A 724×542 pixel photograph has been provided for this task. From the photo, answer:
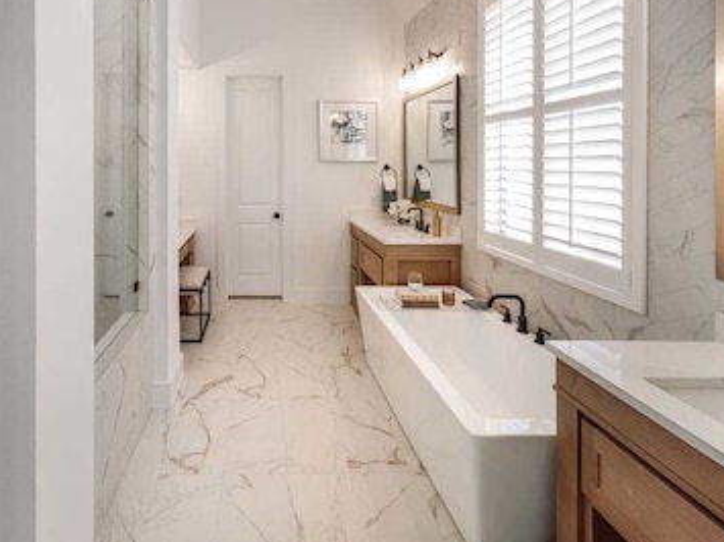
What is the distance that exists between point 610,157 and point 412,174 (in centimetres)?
260

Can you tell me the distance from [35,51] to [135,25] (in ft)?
5.10

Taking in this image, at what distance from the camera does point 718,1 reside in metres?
1.61

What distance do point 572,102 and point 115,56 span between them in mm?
2032

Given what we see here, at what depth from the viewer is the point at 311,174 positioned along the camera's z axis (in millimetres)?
4985

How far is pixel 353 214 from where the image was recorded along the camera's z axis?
5.11 meters

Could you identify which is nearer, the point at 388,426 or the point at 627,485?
the point at 627,485

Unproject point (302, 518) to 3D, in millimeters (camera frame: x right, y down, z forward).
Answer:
(-247, 913, 2027)

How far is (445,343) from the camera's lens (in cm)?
311

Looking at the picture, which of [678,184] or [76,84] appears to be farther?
[678,184]

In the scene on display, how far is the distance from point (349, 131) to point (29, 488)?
436cm

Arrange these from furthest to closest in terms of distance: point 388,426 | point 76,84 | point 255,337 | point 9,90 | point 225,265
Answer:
point 225,265 > point 255,337 > point 388,426 > point 76,84 > point 9,90

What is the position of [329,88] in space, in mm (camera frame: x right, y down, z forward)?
(-354, -1825, 4876)

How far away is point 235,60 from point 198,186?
4.26 feet

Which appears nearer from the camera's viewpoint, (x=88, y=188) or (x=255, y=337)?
(x=88, y=188)

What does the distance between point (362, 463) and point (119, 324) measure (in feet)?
4.05

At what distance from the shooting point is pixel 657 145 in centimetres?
195

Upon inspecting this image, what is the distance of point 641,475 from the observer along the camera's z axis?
4.31ft

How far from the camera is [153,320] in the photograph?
2651 mm

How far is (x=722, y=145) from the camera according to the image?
1661 millimetres

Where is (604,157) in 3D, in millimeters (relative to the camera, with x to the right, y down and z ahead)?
(967, -482, 2220)

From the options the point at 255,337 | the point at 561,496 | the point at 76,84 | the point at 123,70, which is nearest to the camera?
the point at 76,84

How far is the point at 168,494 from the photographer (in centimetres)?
207
